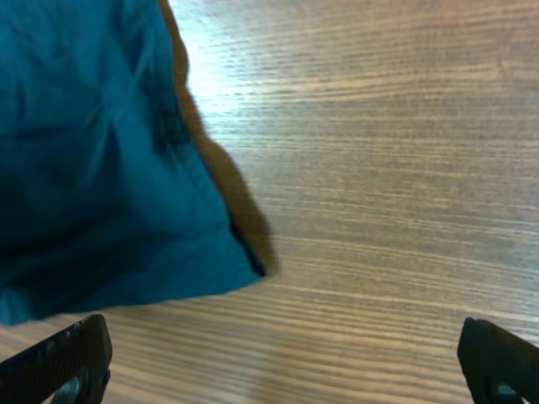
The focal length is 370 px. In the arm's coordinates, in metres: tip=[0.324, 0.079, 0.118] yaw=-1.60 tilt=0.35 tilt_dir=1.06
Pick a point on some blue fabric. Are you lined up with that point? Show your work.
Blue fabric: at (85, 225)
Where the gripper would land: (361, 205)
Offset right in the image ≈ -0.209 m
Offset up in the image ≈ -0.034 m
Image right, in the arm's axes = (cos(yaw), sin(yaw)) = (cos(-1.60), sin(-1.60)) = (-0.029, -1.000)
Image up, in the arm's axes = (-sin(yaw), cos(yaw)) = (1.000, -0.029)
Move = offset right · image right + offset up · image up = -0.209 · (-0.029, -1.000) + (-0.034) · (1.000, -0.029) = (-0.028, 0.210) m
Target = tip + move = (0.324, 0.079) + (-0.028, 0.210) = (0.296, 0.289) m
Distance to move = √((-0.028)² + 0.210²) = 0.212 m
Lined up (within 0.02 m)? 0.212 ≥ 0.02, so no
